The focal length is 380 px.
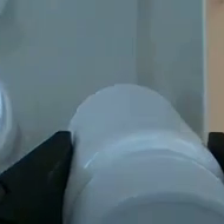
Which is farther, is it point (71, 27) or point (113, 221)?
point (71, 27)

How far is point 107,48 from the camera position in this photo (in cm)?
22.0

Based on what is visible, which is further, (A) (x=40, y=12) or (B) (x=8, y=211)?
(A) (x=40, y=12)

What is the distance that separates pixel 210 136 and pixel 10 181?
56 mm

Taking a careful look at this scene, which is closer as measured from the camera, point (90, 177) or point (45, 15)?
point (90, 177)

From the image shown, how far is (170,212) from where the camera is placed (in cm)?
7.1

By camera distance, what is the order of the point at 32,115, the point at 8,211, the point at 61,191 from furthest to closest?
the point at 32,115 > the point at 61,191 > the point at 8,211

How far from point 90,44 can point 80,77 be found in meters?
0.021

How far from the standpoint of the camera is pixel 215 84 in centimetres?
22.8

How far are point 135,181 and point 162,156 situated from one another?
0.011 metres

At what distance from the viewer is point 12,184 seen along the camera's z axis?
73 mm

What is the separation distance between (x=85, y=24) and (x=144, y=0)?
3.8 cm

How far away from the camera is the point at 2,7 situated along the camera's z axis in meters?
0.205

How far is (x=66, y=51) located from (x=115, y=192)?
153 mm

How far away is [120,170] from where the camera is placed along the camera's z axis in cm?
8.0

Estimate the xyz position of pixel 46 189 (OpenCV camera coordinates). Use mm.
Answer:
(-13, 15, 75)

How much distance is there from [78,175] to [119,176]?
0.039 ft

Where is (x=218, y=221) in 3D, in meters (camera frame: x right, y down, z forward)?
(0.019, 0.020, 0.071)

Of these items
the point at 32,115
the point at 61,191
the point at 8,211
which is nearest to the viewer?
the point at 8,211

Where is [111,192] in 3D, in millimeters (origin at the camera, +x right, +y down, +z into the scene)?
(0, 15, 74)

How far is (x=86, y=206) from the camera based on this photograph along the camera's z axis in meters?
0.075

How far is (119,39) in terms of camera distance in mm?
222

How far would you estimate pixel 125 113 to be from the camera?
0.350 ft
